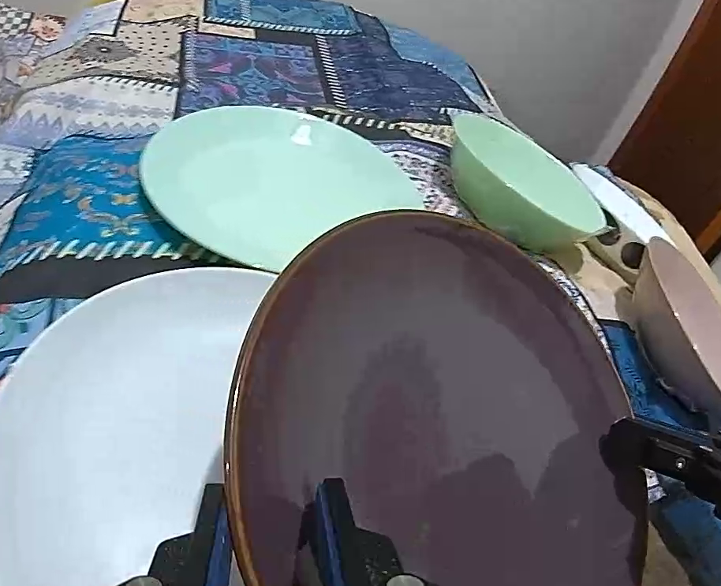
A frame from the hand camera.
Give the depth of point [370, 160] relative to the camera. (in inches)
14.2 in
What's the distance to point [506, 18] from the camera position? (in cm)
162.4 cm
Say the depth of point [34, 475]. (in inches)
5.0 in
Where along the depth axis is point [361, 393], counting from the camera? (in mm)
146 mm
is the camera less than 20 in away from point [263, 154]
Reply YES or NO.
YES
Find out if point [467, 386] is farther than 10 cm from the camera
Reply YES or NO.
YES
